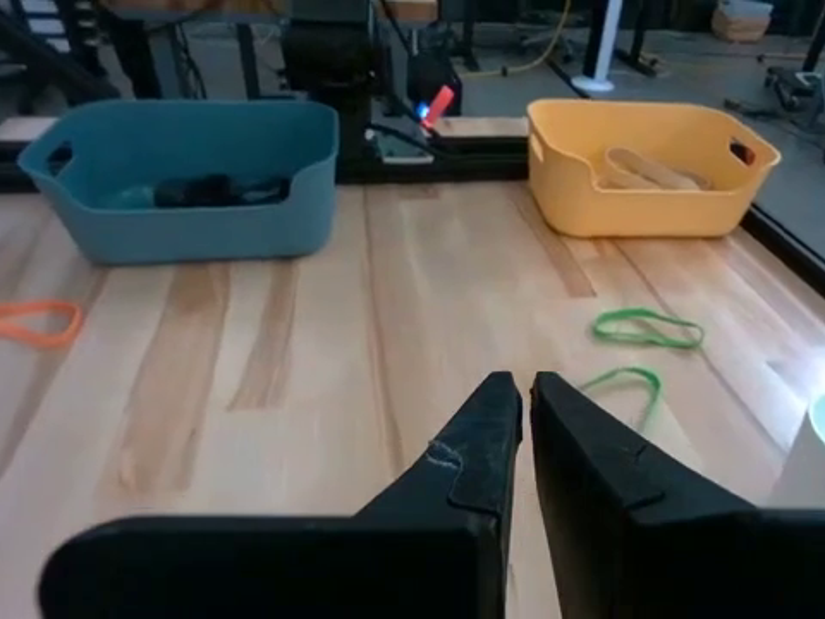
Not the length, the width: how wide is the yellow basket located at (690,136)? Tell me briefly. About 20.2 centimetres, judging by the image.
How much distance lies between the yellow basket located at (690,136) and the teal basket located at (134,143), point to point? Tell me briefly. Around 51.1 centimetres.
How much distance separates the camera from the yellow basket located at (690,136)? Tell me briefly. About 56.0 centimetres.
